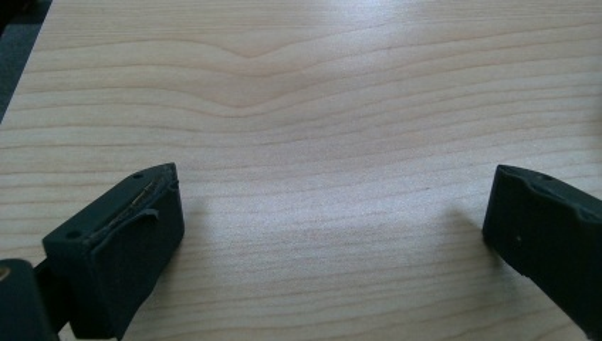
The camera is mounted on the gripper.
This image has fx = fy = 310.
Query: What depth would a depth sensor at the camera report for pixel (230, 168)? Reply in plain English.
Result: That's 0.110 metres.
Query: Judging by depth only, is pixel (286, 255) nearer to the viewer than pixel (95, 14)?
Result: yep
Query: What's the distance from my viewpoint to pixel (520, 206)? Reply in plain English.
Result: 0.075 metres.
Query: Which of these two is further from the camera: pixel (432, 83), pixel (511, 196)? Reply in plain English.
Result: Pixel (432, 83) is the more distant one.
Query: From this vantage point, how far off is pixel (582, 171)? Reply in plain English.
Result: Maybe 0.107 metres.
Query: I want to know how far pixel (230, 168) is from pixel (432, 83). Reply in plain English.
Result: 0.086 metres or so.
